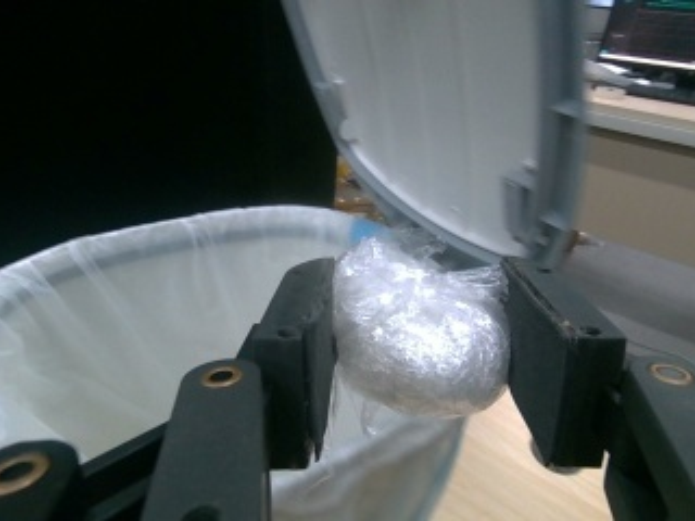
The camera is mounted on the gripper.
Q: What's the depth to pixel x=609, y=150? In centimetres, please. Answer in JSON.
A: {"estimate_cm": 129.2}
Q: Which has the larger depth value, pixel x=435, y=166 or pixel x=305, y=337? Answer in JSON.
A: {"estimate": "pixel x=435, y=166"}
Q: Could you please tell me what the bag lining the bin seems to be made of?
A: It seems to be made of thin, translucent white plastic.
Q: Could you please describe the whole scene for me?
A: In the foreground, two dark gripper jaws hold a shiny, crumpled ball of clear film. Behind it is a bin with a pale liner and its light-coloured lid raised, with a very dark area at the upper left. A desk with part of a screen is visible at the upper right, and a light wood-toned surface lies below.
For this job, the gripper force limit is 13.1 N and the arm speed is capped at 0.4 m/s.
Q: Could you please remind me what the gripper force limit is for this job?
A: It is 13.1 N.
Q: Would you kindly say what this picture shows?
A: A black two-jawed gripper is holding a crumpled ball of clear plastic beside an open, lined bin.
